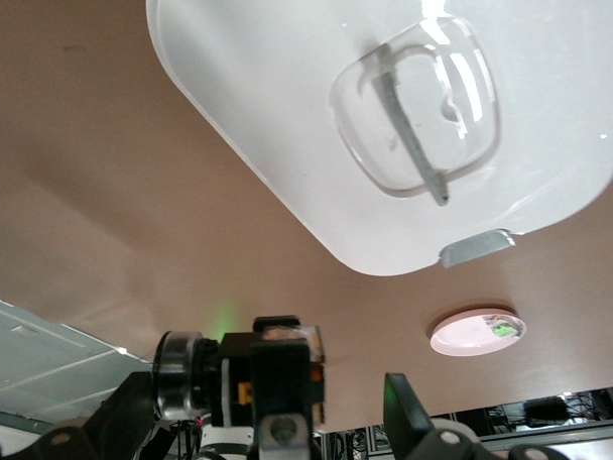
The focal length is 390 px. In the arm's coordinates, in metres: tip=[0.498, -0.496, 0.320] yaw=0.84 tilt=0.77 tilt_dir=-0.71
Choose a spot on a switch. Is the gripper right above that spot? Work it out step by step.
Switch: at (315, 365)
Going straight down, the gripper lands at: (273, 150)
Error right in the picture ≈ 0.019 m
Error up in the picture ≈ 0.029 m, after correcting for the viewing angle (in raw pixels, the point is below the landing spot)
Picture right, in the arm's axes = (cos(yaw), sin(yaw)) = (cos(0.84), sin(0.84)) = (0.667, 0.745)
Picture up, in the arm's axes = (-sin(yaw), cos(yaw)) = (-0.745, 0.667)
Move = error right * picture right + error up * picture up = 0.019 * (0.667, 0.745) + 0.029 * (-0.745, 0.667) = (-0.009, 0.033) m
Goal = tip + move = (0.498, -0.496) + (-0.009, 0.033) = (0.489, -0.463) m
Length of the move = sqrt((-0.009)^2 + 0.033^2) = 0.034 m
Lined up (within 0.02 m)? 0.034 >= 0.02, so no
